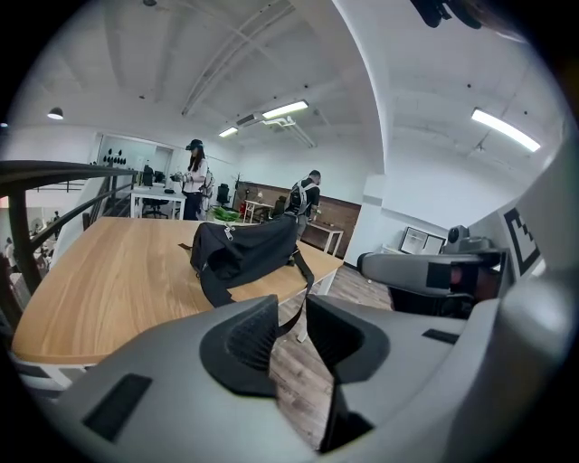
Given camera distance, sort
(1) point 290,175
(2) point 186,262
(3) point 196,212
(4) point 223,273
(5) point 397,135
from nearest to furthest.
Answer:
(4) point 223,273 → (2) point 186,262 → (3) point 196,212 → (5) point 397,135 → (1) point 290,175

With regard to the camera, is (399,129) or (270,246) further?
(399,129)

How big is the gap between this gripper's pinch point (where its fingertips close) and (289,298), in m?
0.329

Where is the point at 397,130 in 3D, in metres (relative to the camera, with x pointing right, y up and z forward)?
(2.283, 2.115, 2.061)

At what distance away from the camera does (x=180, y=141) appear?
12.552 feet

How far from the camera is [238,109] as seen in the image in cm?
315.9

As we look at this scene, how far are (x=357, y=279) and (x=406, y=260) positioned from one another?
271.3 cm

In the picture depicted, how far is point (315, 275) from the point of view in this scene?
558mm

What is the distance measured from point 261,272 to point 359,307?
377 mm

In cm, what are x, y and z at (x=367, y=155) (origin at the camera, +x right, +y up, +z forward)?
(179.3, 173.3, 267.5)

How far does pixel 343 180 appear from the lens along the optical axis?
3053 millimetres

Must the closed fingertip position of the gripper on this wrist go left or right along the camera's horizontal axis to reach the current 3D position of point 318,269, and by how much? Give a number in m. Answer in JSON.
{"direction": "right", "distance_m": 0.127}

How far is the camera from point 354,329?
5.4 cm

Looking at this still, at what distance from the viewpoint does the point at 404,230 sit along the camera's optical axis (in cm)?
226.3

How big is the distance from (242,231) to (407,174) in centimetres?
329.7

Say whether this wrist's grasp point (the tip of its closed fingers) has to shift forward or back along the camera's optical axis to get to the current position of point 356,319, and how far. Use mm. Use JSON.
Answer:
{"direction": "back", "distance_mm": 51}

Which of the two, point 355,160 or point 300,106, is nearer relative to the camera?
point 300,106

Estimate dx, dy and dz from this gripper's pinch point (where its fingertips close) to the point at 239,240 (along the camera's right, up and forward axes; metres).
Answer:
(-0.135, 0.026, 0.219)

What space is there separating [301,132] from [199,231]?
3.543 meters

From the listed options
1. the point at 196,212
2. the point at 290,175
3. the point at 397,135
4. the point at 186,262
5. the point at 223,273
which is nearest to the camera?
the point at 223,273

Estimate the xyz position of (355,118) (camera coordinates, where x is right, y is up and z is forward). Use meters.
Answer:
(1.401, 2.419, 2.289)

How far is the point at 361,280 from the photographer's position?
2.328 meters

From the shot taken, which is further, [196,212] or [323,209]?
[323,209]

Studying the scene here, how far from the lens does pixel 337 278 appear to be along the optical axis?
223.2 centimetres

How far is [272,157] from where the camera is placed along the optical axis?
14.120 feet

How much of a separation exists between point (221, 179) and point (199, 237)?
6.082 meters

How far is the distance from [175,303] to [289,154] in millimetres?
4480
